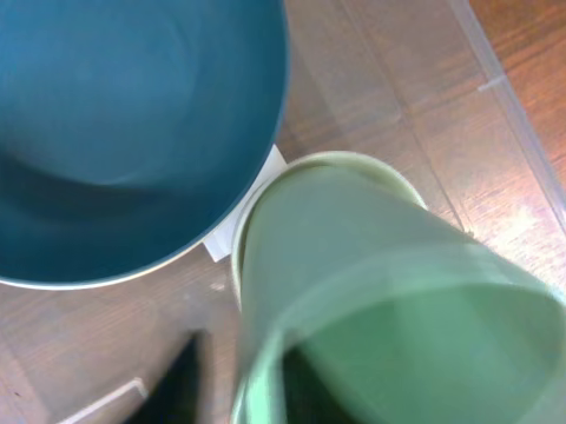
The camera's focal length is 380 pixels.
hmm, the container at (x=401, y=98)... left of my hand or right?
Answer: Right
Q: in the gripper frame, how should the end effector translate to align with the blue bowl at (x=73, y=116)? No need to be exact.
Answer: Left 94 mm / up 27 mm
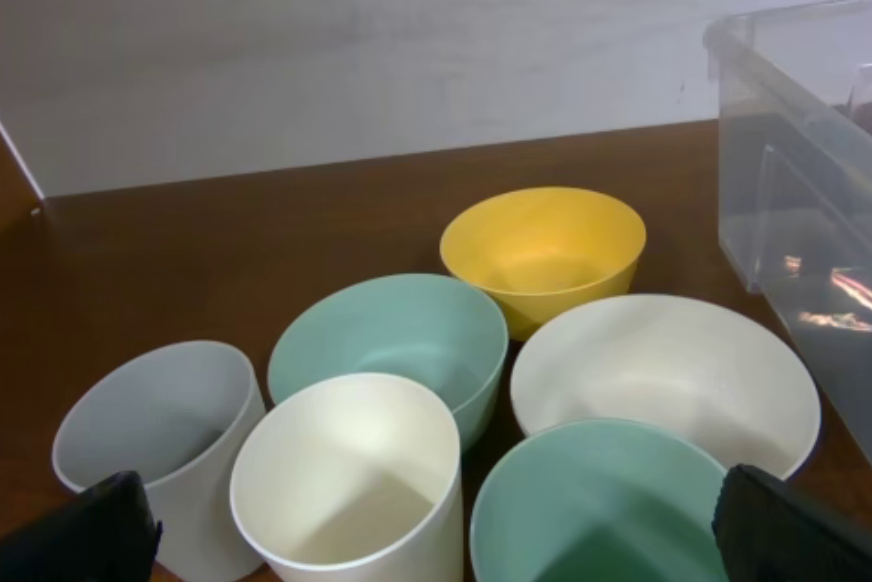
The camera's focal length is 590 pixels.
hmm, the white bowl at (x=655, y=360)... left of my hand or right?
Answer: Right
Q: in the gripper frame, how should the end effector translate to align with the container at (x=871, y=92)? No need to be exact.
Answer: Right 258 mm / up 25 mm
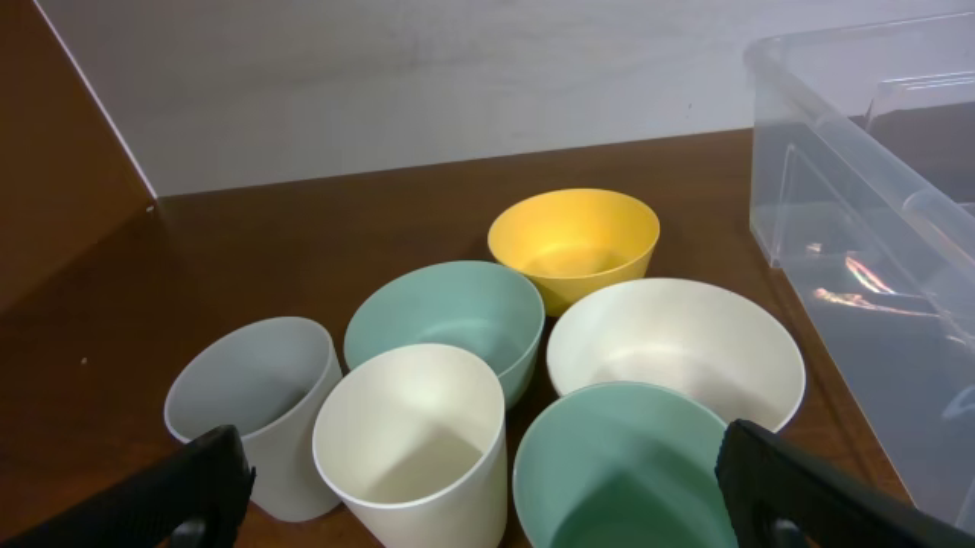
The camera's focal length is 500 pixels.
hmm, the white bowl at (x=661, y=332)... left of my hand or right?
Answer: Right
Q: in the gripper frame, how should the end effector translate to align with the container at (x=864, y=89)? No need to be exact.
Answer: Right 264 mm / up 39 mm
